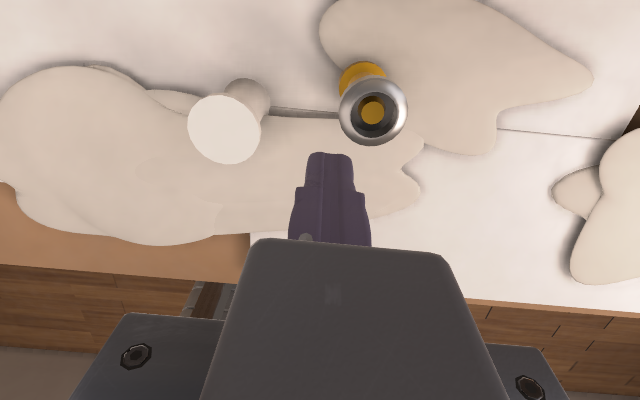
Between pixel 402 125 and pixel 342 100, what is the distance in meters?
0.046

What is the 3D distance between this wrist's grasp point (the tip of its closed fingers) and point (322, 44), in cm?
17.0

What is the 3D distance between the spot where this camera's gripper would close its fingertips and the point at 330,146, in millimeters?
169

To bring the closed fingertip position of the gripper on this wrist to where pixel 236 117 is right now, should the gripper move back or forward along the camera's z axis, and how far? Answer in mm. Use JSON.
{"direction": "forward", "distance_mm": 81}

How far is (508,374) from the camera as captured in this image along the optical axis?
0.058 m

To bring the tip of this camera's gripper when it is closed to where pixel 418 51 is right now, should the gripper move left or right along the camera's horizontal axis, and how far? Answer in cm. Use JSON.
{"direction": "right", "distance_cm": 8.1}

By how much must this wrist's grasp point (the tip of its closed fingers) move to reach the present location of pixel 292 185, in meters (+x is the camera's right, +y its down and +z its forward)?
(-0.035, 0.001, 0.190)

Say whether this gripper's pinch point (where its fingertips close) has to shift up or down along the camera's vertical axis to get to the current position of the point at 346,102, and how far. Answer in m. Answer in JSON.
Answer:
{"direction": "up", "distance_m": 0.050}

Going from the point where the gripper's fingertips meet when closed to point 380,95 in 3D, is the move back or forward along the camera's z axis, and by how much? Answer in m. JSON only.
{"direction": "forward", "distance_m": 0.063}

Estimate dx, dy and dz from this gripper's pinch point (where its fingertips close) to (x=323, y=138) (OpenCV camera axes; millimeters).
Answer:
(-1, -45, 161)

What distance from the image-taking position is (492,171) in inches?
13.94

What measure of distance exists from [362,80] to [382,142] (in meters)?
0.046

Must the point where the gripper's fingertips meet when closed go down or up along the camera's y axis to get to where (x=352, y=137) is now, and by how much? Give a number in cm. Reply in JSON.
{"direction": "up", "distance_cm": 2.8}

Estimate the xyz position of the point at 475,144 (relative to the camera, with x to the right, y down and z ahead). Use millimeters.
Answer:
(156, -56, 330)

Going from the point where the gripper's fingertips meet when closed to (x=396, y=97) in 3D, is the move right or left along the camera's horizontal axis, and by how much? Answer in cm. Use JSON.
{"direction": "right", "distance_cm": 4.6}

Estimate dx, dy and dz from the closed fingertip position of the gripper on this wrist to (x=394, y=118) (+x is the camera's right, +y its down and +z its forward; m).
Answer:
(0.048, -0.041, 0.063)

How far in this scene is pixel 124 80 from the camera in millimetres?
308

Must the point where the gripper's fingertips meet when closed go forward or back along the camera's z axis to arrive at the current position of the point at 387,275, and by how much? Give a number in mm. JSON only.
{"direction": "back", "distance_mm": 122}

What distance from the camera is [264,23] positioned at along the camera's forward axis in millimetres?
288

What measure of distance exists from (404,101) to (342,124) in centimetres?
4.4
